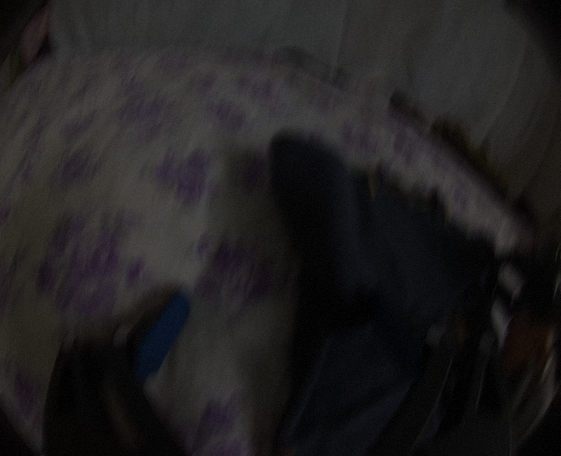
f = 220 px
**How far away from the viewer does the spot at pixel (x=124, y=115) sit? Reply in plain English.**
About 15.1 cm from the camera.

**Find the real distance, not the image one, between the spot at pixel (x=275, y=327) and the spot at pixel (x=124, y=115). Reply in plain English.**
About 23.0 cm.

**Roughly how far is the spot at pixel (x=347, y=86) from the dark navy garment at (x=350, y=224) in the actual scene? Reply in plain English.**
I get 32.9 cm.

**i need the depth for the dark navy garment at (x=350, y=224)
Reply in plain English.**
Somewhere near 12.8 cm.

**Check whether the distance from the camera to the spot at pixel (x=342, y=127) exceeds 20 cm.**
yes

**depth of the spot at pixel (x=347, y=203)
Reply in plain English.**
Somewhere near 13.6 cm.

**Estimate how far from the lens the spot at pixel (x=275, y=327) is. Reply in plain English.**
Depth: 11.0 cm.

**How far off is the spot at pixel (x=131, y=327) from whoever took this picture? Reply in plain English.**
Maybe 7.5 cm.

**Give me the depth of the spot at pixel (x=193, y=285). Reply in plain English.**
Close to 10.7 cm.

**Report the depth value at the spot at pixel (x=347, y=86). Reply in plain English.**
31.4 cm or so.

